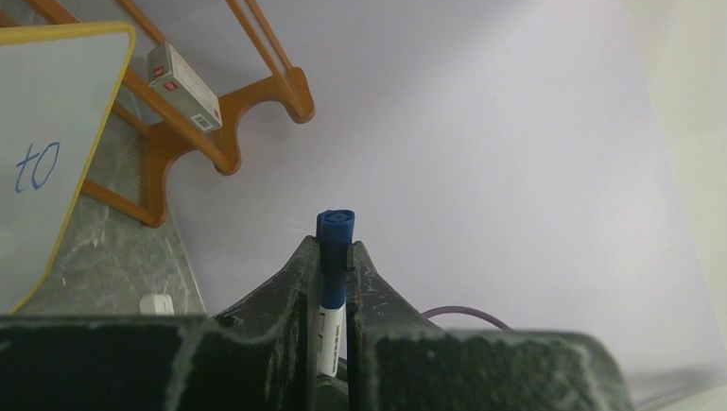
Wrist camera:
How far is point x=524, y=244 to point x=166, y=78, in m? 0.603 m
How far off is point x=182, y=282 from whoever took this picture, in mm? 669 mm
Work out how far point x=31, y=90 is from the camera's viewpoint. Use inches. 8.5 in
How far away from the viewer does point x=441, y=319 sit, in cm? 72.7 cm
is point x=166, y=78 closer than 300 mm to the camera no
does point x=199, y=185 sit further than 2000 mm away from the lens no
